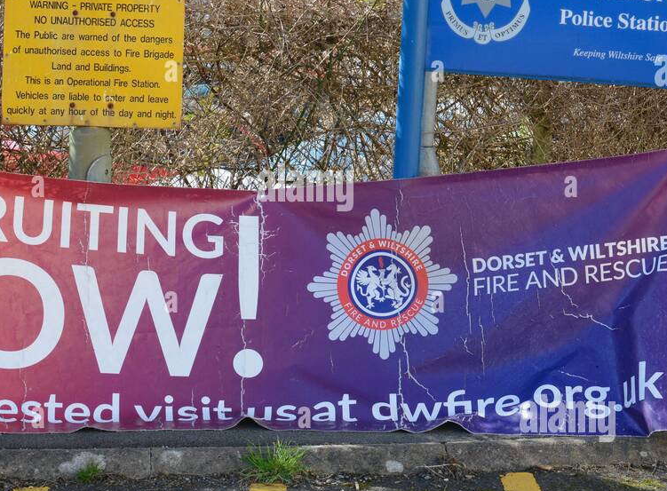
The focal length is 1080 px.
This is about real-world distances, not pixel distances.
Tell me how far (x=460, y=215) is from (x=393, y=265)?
0.46m

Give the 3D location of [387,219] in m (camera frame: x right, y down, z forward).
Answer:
(0.29, -0.14, 5.83)

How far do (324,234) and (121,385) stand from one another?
134cm

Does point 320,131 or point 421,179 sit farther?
point 320,131

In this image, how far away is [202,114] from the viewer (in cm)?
736

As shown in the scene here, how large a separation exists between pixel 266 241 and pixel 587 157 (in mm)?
3277

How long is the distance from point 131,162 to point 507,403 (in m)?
3.04

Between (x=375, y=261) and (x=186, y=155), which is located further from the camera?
(x=186, y=155)

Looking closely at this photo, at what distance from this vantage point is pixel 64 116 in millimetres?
5934

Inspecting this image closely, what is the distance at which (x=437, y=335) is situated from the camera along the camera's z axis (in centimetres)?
582

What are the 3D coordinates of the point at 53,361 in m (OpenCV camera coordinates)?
(-1.46, 0.61, 5.63)

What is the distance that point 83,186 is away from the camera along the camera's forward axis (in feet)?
18.7

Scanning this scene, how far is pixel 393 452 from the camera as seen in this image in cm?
560

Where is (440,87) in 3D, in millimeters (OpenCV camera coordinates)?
(739, -1097, 7510)

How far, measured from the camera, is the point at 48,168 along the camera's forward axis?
286 inches

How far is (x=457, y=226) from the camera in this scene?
5847 mm

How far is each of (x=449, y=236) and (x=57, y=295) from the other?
2.11m

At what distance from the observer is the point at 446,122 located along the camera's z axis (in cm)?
764

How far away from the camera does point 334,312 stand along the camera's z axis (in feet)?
19.0

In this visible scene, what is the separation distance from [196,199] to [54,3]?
1.33 metres

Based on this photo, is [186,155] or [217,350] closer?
[217,350]
